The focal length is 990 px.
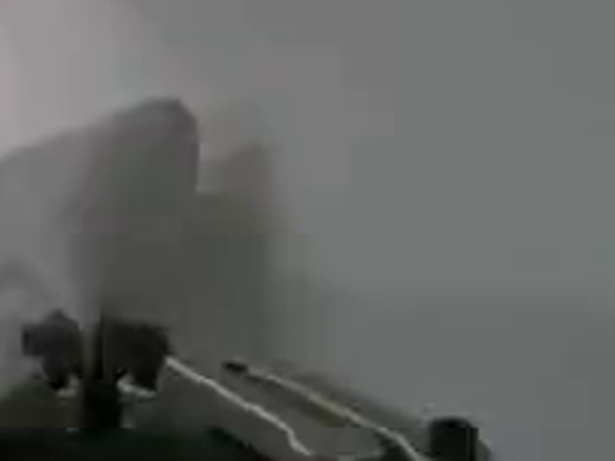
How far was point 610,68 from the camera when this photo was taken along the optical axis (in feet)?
0.85

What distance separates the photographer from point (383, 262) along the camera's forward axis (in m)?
0.24

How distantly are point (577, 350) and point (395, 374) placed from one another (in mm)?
35

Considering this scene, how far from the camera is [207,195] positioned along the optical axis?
0.29m

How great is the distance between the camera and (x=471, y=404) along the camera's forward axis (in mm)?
204

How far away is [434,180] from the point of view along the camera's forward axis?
255mm

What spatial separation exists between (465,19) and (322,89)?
4.5 cm

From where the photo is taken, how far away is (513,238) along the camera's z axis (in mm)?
232

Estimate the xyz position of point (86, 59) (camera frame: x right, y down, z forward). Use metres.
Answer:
(-0.088, -0.068, 0.386)

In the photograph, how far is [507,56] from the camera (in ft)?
0.92

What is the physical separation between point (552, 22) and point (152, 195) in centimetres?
11.7

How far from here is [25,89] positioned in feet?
1.28

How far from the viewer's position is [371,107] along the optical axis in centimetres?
28.8

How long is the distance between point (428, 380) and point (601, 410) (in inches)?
1.27

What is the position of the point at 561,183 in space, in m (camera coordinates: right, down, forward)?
(0.054, -0.011, 0.237)

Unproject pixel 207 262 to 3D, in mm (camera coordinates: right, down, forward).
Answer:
(-27, 8, 266)
